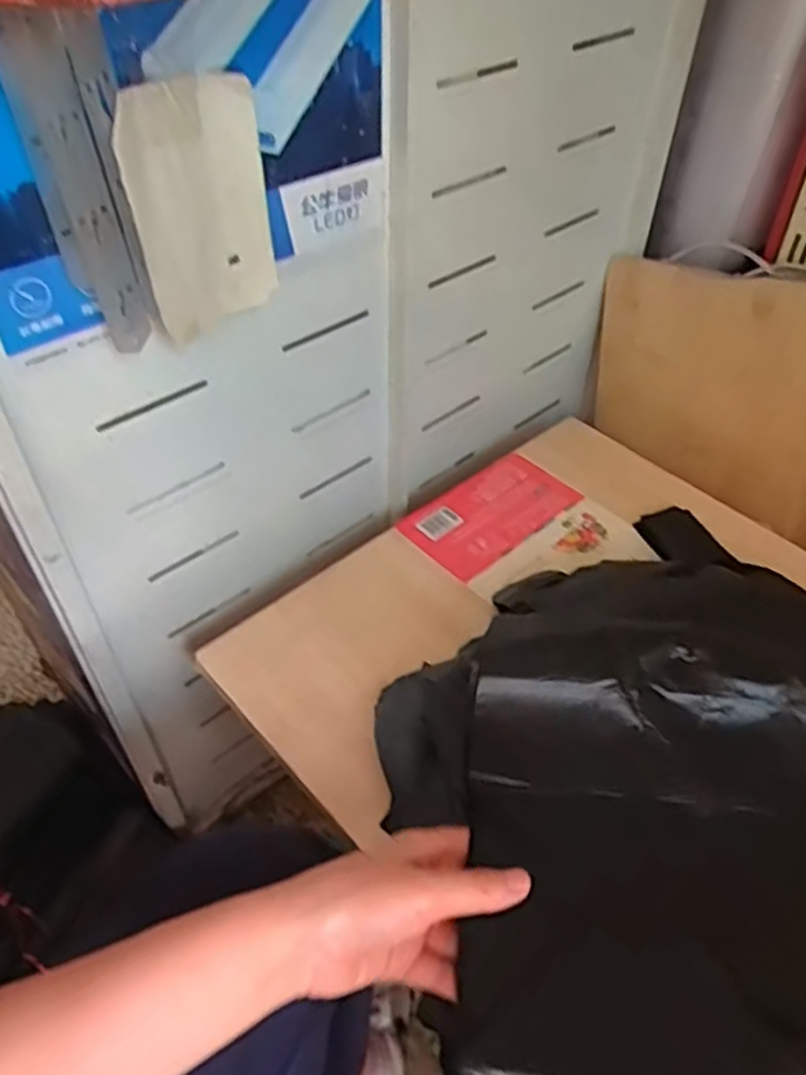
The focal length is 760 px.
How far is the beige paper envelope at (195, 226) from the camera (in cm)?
47.8
